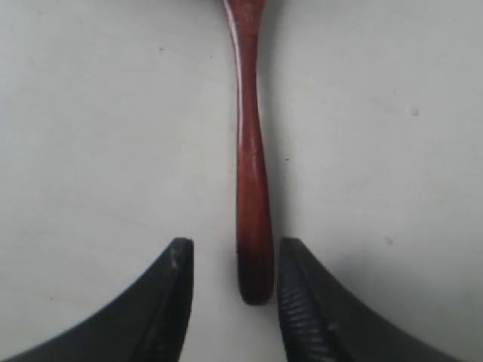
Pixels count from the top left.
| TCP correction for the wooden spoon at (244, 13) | 2 mm to the right, 76 mm up |
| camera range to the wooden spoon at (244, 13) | 138 mm |
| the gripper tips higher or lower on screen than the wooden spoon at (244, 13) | lower |
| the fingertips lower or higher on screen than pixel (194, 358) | higher |
